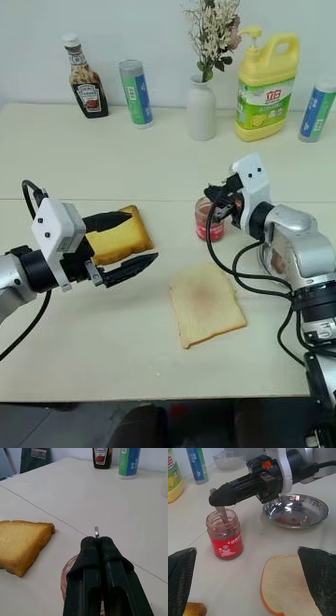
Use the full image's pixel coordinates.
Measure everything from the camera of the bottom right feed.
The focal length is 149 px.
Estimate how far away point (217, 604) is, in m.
0.21
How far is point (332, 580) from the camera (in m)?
0.07
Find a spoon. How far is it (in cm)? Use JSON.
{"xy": [221, 515], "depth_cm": 24.2}
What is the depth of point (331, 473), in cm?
19.5
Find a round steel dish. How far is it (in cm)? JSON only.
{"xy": [297, 511], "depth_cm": 35.3}
